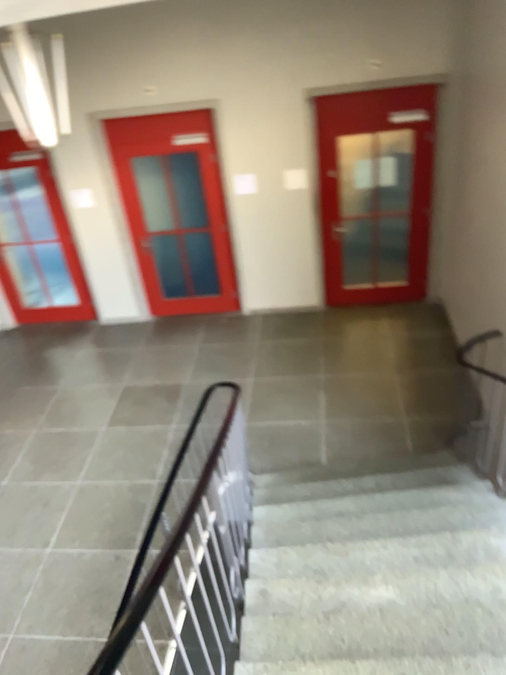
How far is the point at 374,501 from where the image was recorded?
380cm

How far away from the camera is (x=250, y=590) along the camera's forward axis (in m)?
2.79

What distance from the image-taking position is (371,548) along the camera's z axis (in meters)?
3.15

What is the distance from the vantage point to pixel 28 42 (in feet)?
11.6

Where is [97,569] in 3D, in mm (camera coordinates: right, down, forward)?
(-1135, 1697, 4121)

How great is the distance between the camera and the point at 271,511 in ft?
12.3

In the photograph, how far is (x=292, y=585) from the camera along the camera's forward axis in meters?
2.82

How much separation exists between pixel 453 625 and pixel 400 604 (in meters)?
0.25

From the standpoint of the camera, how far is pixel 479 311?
15.8 feet

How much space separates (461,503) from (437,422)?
1.36 meters

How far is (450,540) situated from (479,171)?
10.2ft

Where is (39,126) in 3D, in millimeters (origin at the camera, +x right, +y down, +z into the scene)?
(-1425, -1388, 3773)

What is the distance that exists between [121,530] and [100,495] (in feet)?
1.56

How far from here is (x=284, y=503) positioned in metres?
3.88

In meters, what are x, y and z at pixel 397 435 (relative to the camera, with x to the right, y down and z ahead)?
(1.24, 0.86, 4.89)

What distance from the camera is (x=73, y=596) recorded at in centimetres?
396
